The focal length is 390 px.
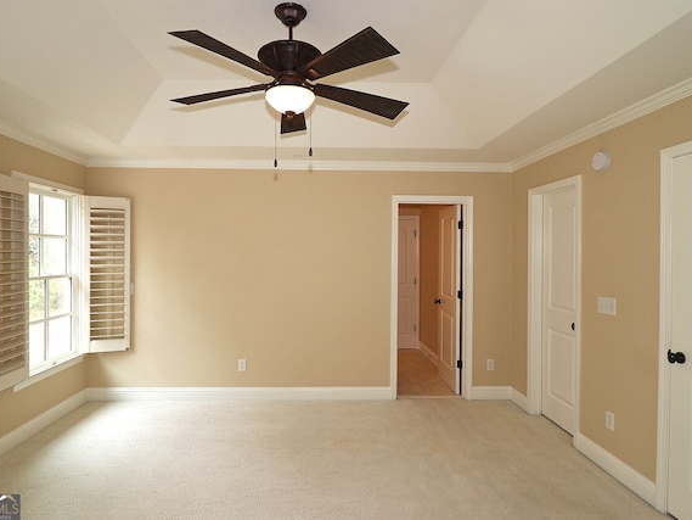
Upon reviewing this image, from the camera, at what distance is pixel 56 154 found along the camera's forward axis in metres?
3.55

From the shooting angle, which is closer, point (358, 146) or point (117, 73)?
point (117, 73)

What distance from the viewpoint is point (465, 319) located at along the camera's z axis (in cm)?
434

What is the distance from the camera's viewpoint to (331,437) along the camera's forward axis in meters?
3.36

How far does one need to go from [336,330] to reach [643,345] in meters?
2.63

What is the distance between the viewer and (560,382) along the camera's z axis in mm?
3642

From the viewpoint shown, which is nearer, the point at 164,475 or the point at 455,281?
the point at 164,475

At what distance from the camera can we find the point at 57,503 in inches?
94.0

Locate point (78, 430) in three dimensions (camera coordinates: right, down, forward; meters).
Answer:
(-2.36, 1.50, 3.38)

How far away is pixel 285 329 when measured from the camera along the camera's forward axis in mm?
4233

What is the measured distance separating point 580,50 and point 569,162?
4.68 ft

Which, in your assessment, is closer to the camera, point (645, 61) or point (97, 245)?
point (645, 61)

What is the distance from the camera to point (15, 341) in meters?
2.94

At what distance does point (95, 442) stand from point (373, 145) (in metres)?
3.50

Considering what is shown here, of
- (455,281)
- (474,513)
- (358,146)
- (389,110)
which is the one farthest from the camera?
(455,281)

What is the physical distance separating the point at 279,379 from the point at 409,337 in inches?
120

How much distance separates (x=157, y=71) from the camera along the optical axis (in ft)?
9.93

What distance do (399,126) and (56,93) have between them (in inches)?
103

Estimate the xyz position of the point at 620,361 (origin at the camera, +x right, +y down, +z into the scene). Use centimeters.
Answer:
(192, 71, 283)

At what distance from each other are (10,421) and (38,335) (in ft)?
2.42

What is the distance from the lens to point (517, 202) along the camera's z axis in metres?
4.26

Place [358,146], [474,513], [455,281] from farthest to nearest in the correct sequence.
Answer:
[455,281]
[358,146]
[474,513]

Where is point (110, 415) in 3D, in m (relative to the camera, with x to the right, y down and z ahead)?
(-2.27, 1.50, 3.71)
